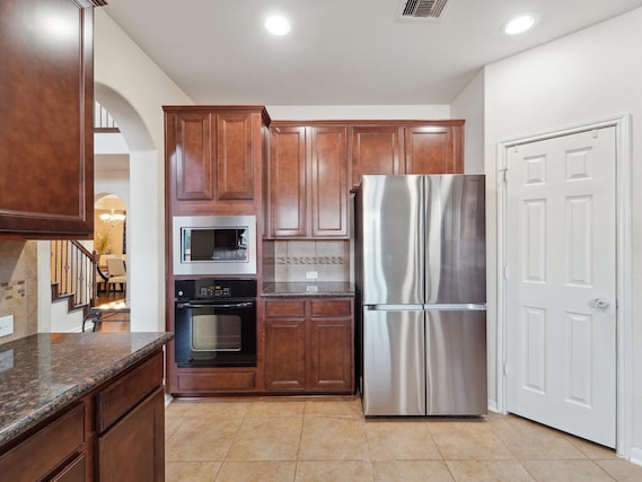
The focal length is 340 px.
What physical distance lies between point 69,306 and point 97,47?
3992 mm

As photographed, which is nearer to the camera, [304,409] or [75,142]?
[75,142]

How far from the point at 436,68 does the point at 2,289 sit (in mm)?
3072

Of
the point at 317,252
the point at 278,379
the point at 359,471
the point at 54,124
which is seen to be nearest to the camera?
the point at 54,124

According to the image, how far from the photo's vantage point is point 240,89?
3.19 metres

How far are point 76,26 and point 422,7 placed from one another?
178cm

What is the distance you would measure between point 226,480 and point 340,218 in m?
2.17

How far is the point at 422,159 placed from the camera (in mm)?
3273

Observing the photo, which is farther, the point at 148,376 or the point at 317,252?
the point at 317,252

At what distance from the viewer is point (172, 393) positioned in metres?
2.90

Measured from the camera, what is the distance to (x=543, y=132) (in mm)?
2359

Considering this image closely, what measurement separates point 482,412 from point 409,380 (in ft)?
1.92

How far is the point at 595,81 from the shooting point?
2171 mm

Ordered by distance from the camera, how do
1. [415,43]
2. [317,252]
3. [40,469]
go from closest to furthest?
1. [40,469]
2. [415,43]
3. [317,252]

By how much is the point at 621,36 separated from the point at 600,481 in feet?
8.66

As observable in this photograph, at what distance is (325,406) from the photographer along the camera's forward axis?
9.07 feet

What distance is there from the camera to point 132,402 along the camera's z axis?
1393mm

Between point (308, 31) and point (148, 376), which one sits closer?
point (148, 376)

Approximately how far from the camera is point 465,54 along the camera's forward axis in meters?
2.54

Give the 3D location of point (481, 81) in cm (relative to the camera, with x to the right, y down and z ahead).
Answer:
(132, -131, 278)

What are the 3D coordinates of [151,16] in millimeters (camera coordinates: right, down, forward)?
(-1050, -1397, 2163)

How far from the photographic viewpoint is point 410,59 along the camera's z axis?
2.62 metres

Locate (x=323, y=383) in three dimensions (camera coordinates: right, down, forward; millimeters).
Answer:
(23, 1190, 2861)
